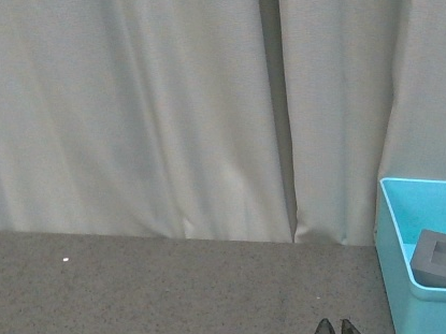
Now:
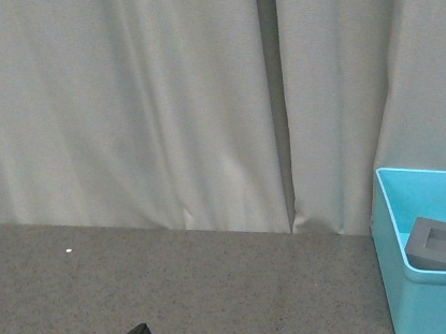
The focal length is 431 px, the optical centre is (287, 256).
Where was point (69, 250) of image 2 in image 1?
[66, 259]
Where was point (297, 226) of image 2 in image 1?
[298, 235]
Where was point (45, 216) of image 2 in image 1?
[42, 223]
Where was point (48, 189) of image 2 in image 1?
[45, 196]
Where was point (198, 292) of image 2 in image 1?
[197, 304]
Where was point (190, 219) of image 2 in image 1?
[190, 228]
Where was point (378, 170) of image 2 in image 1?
[383, 180]
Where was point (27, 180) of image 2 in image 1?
[24, 187]
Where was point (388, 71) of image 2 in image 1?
[394, 79]
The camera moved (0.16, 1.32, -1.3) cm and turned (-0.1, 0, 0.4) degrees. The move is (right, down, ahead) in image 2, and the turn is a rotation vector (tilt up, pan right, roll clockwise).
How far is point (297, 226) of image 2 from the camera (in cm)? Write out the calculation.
Same point in image 1: (298, 235)
Lens distortion: small
With the camera's turn undone = (298, 235) rotated by (0.1, 0, -0.4) degrees = (298, 234)
Shift in y = 234 - 226 = 8 px, too small to triangulate
Depth ≈ 63.8 cm
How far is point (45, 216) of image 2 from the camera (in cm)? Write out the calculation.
Same point in image 1: (42, 223)
Lens distortion: small
With the camera's turn undone = (42, 223) rotated by (0.1, 0, -0.4) degrees = (42, 224)
Shift in y = 224 - 216 = 8 px, too small to triangulate
Depth ≈ 65.1 cm
